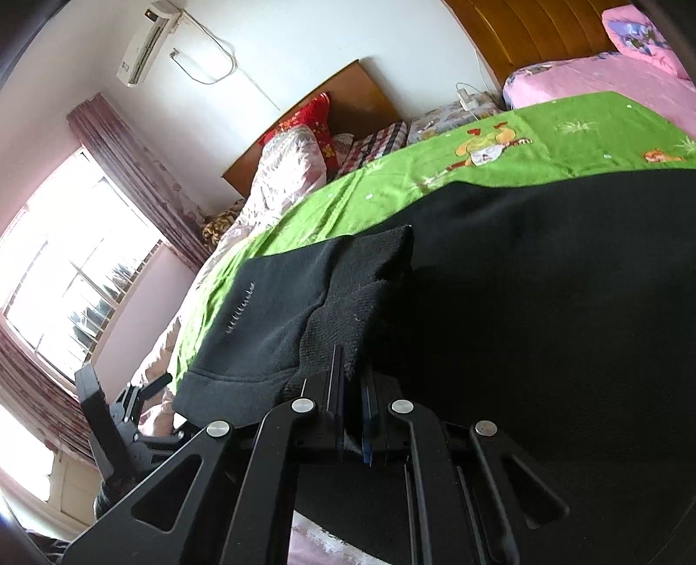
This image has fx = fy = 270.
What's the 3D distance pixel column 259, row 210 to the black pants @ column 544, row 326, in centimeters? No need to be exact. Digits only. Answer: 161
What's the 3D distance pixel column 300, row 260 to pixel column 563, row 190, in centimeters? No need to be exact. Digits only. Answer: 24
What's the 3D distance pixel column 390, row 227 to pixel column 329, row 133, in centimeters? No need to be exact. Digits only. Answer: 137
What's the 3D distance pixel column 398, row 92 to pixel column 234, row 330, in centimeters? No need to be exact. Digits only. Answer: 157
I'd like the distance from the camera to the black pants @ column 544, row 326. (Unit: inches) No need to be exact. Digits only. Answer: 5
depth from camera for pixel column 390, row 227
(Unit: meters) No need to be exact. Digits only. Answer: 0.26
